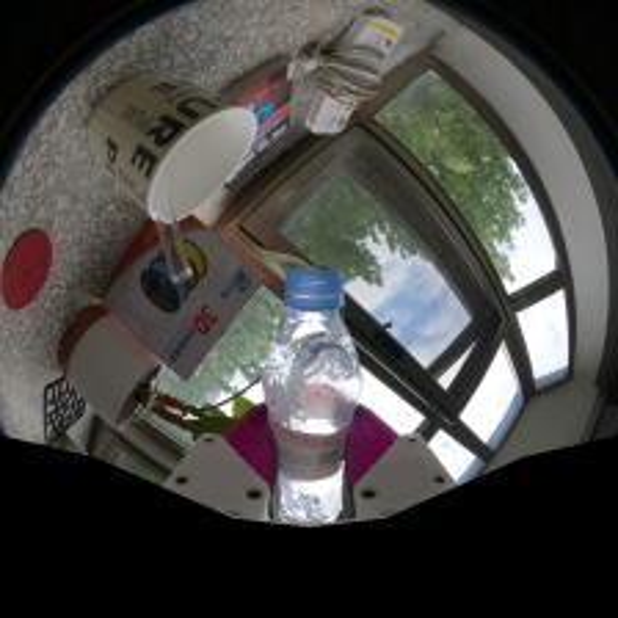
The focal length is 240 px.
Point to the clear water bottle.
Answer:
[313, 387]

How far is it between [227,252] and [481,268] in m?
0.92

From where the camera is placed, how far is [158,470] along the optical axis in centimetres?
53.9

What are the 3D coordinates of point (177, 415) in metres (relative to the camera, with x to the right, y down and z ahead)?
(-0.220, 0.179, 0.331)

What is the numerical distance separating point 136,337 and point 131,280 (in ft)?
0.30

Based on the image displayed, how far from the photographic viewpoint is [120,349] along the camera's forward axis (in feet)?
0.89

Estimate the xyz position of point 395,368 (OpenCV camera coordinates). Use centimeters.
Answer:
(26.3, 18.3, 68.7)

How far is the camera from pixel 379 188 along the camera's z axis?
71.1 cm

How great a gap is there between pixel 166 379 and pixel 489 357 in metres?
1.27

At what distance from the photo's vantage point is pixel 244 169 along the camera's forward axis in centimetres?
42.1

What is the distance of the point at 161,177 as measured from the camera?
9.9 centimetres

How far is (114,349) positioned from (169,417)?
14.6 centimetres

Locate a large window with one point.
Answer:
(415, 235)

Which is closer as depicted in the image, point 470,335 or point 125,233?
point 125,233

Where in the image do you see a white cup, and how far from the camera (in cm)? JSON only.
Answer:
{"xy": [188, 175], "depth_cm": 12.9}

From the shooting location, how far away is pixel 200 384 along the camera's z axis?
0.68 meters

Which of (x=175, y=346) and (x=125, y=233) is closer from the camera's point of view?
(x=125, y=233)

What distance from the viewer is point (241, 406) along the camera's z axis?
0.43m

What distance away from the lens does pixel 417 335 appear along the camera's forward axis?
31.41 inches

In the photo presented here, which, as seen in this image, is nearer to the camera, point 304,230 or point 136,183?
point 136,183
